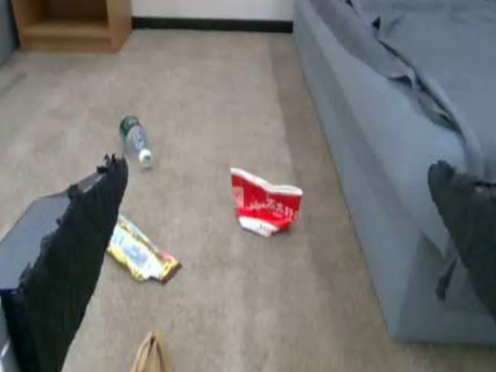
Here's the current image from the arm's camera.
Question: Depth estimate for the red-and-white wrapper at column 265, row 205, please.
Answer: 30.9 in

